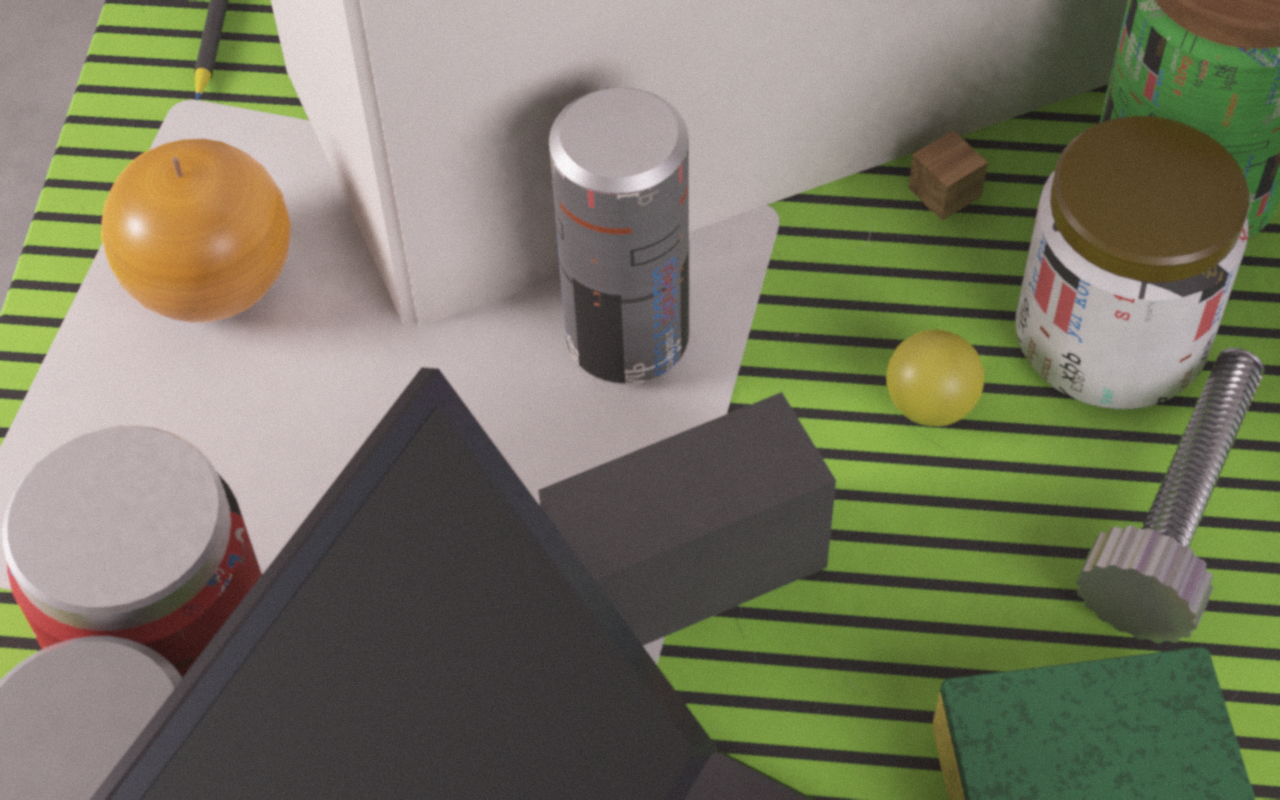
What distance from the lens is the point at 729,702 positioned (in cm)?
82.4

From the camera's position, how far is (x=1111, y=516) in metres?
0.867

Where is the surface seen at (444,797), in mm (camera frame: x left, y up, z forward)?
(64, -130, 699)

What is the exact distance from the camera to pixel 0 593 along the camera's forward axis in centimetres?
85.8

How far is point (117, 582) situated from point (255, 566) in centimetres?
6.6

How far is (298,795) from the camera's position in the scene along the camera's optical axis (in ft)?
2.147

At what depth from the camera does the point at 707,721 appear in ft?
2.689

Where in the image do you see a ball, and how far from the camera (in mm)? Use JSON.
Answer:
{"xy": [935, 377], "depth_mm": 863}

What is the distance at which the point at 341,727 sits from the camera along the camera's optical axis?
2.183 feet

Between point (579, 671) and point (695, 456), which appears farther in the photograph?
point (695, 456)

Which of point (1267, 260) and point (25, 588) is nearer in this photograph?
point (25, 588)

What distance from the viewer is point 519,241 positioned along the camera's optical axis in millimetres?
909

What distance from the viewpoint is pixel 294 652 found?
2.133ft

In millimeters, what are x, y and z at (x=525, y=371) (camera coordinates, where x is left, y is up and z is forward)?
(49, 12, 913)

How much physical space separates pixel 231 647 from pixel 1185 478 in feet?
1.295

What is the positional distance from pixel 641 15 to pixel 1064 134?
0.248 m

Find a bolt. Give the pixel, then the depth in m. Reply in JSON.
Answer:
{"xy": [1157, 556], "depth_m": 0.802}

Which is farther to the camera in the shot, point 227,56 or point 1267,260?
point 227,56

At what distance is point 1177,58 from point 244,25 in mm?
446
